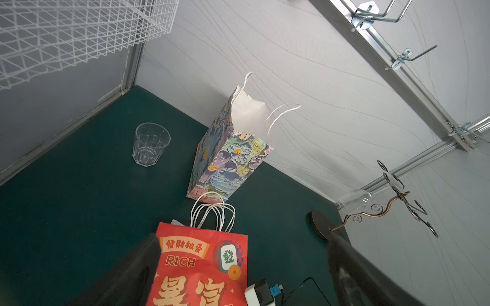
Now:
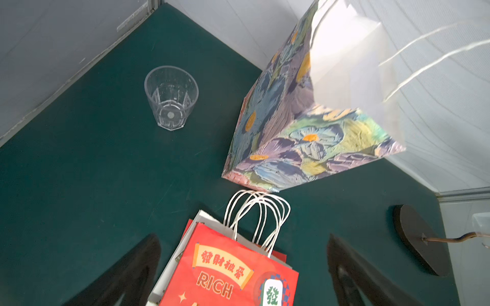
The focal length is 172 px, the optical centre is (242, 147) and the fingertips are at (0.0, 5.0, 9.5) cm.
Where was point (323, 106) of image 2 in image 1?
[237, 131]
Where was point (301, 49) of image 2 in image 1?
[228, 112]
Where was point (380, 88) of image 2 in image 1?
[266, 129]
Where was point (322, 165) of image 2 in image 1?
[247, 167]
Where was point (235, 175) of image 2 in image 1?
[197, 189]
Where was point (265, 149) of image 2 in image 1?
[216, 159]
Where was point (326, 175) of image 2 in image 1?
[250, 173]
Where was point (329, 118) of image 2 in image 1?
[242, 138]
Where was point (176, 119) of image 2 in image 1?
[150, 159]
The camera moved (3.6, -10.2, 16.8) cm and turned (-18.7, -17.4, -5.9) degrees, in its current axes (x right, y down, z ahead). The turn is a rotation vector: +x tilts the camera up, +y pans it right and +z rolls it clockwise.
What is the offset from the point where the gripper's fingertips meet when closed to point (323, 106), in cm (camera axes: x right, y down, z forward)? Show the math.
Same point in image 1: (237, 131)
Lens distortion: small
Without the rotation = (237, 131) rotated by (18.7, 17.4, 5.9) degrees = (298, 70)
Disparity in y = 70 - 106 = -36 px
Pixels from centre = 70 - 147 = -77 px
Depth = (focal length · move down - pixels from centre · move ahead) / disparity = (172 · (-10.2) - (-77) · 16.8) / (-36) = (-1754.4 - (-1293.6)) / (-36) = -460.8 / (-36) = 12.8 cm
Right of the camera ≈ 6.0 cm
Down from the camera ≈ -2.9 cm
Offset = (right, down, depth) - fingertips = (6.0, -2.9, 12.8) - (0.0, 5.0, 9.5) = (6.0, -7.9, 3.3) cm
Would closing now pinch that exact spot? no
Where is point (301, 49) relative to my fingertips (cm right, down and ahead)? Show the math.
Same point in image 1: (228, 112)
Lens distortion: small, but non-square pixels can throw off triangulation
Depth ≈ 18.4 cm
Right of the camera ≈ 6.4 cm
Down from the camera ≈ -9.9 cm
Offset = (right, down, depth) - fingertips = (6.4, -9.9, 18.4) - (0.0, 5.0, 9.5) = (6.4, -14.9, 8.9) cm
Would closing now pinch that exact spot? no
